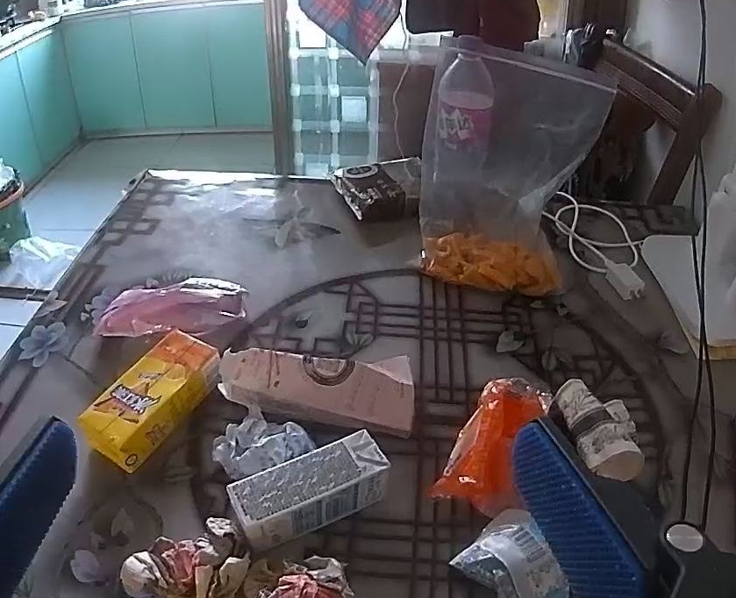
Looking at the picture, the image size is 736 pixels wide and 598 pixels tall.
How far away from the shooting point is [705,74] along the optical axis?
0.67m

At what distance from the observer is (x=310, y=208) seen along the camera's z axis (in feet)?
2.39

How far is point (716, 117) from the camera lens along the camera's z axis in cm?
66.2

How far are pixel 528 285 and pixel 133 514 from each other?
1.507 feet

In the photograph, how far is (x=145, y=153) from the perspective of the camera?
256.2 cm

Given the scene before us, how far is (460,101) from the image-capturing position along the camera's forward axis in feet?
1.86

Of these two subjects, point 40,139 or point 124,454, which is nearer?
point 124,454

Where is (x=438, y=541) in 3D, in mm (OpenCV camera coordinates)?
(57, 182, 377)

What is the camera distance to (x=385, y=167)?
762 mm

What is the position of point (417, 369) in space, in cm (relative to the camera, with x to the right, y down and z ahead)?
(4.8, 6.7, 51.4)

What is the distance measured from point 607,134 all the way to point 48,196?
7.783ft

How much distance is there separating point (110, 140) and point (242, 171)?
964 mm

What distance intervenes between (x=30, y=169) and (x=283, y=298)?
2376 millimetres

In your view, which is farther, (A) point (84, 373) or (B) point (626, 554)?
(A) point (84, 373)

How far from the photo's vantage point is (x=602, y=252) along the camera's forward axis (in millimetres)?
673

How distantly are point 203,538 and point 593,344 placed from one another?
42.9cm

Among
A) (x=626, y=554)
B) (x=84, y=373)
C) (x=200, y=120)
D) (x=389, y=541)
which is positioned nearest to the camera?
(x=626, y=554)

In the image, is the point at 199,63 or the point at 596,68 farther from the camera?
the point at 199,63

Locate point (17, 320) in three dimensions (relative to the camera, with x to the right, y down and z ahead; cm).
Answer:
(-119.6, 8.7, 157.3)

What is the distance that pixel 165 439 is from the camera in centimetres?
43.1

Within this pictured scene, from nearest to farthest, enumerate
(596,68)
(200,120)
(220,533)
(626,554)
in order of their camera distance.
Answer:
(626,554), (220,533), (596,68), (200,120)

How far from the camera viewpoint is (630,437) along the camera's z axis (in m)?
0.39

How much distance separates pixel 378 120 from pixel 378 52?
177mm
